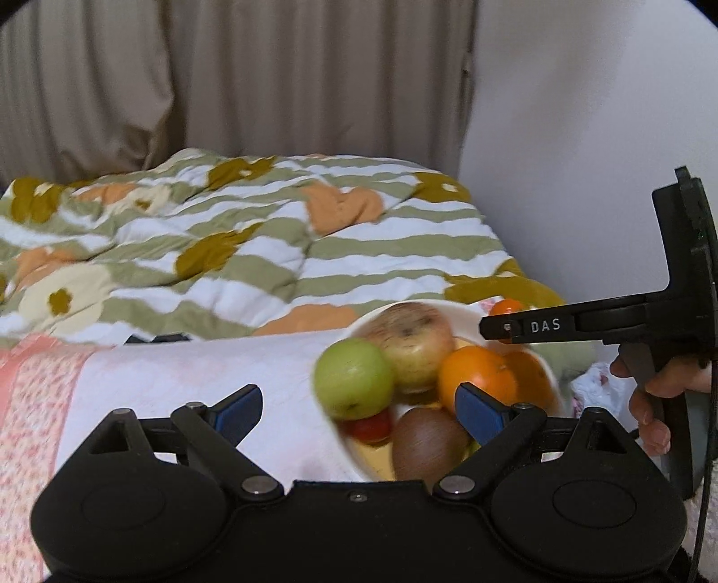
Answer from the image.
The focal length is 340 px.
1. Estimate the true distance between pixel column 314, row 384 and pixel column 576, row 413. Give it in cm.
Roughly 66.1 centimeters in a straight line.
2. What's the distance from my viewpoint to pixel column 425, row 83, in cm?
106.2 centimeters from the camera.
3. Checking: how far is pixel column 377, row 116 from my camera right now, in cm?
116.4 centimeters or so.
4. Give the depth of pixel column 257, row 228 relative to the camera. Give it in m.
Estimated at 0.727 meters.
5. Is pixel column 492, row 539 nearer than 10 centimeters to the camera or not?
yes
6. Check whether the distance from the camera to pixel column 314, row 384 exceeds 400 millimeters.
no
